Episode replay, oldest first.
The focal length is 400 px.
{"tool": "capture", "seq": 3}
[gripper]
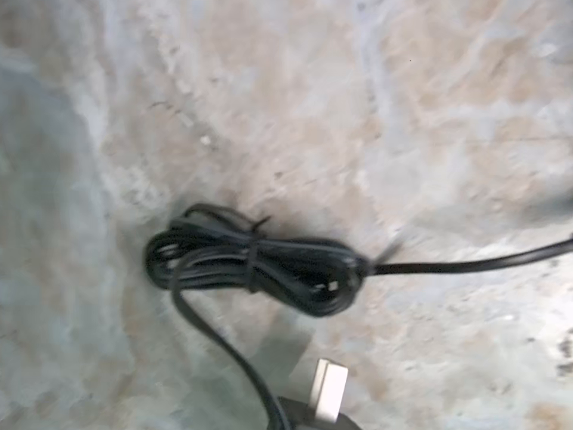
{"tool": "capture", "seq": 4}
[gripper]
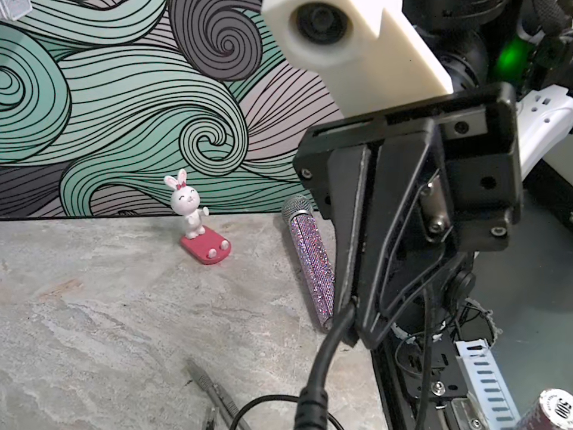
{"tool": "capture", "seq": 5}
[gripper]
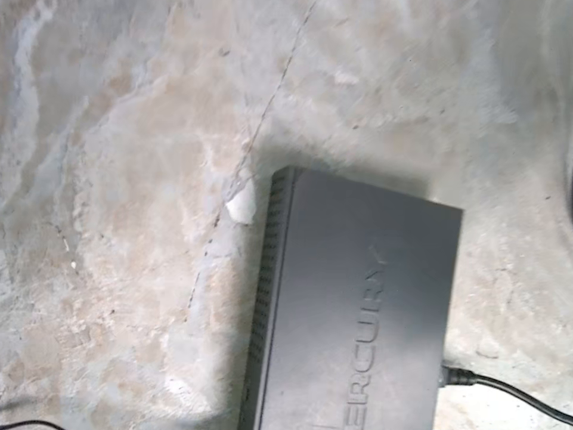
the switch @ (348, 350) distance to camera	189 millimetres.
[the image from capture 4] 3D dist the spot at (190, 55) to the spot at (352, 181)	523 millimetres.
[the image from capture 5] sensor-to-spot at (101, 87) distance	185 millimetres.
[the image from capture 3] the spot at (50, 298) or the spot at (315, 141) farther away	The spot at (50, 298).
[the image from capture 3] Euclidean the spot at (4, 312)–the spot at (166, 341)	69 millimetres.
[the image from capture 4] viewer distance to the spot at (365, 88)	182 millimetres.
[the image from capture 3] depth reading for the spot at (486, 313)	124 millimetres.
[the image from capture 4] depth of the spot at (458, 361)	458 millimetres.
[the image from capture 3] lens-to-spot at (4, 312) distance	160 millimetres.
